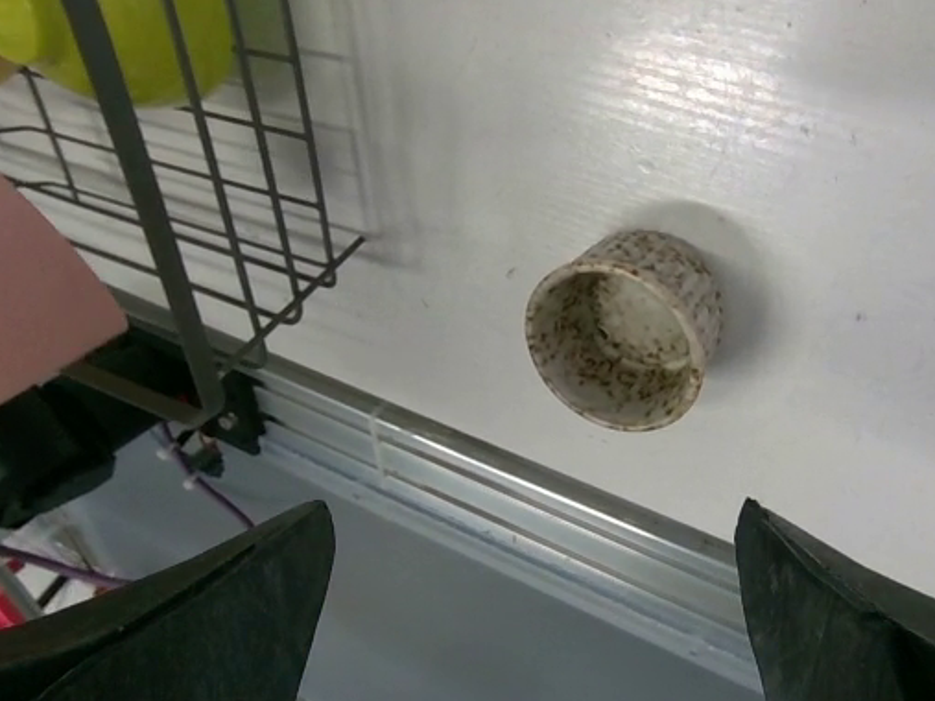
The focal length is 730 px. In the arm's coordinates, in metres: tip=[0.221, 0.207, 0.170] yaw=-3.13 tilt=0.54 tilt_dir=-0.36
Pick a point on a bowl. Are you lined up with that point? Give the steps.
Bowl: at (23, 28)
Going straight down, the gripper lands at: (766, 232)
Offset right in the picture ~ -0.255 m
Offset up in the picture ~ 0.058 m
Picture right, in the arm's axes = (cos(yaw), sin(yaw)) = (cos(-3.13), sin(-3.13)) = (-1.000, -0.012)
Picture up, in the arm's axes = (-sin(yaw), cos(yaw)) = (0.012, -1.000)
Move = offset right * picture right + offset up * picture up = -0.255 * (-1.000, -0.012) + 0.058 * (0.012, -1.000) = (0.256, -0.055) m
Target = tip + move = (0.221, 0.207) + (0.256, -0.055) = (0.477, 0.152) m
Distance to move = sqrt(0.256**2 + (-0.055)**2) = 0.262 m
Lined up (within 0.02 m)? 0.262 >= 0.02, so no
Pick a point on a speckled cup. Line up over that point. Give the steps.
Speckled cup: at (626, 320)
Going straight down, the gripper lands at: (766, 232)
Offset right in the picture ~ -0.049 m
Offset up in the picture ~ -0.046 m
Picture right, in the arm's axes = (cos(yaw), sin(yaw)) = (cos(-3.13), sin(-3.13)) = (-1.000, -0.012)
Picture up, in the arm's axes = (-sin(yaw), cos(yaw)) = (0.012, -1.000)
Move = offset right * picture right + offset up * picture up = -0.049 * (-1.000, -0.012) + (-0.046) * (0.012, -1.000) = (0.048, 0.047) m
Target = tip + move = (0.221, 0.207) + (0.048, 0.047) = (0.269, 0.254) m
Distance to move = sqrt(0.048**2 + 0.047**2) = 0.067 m
Lined up to begin with (within 0.02 m)? 0.067 >= 0.02, so no
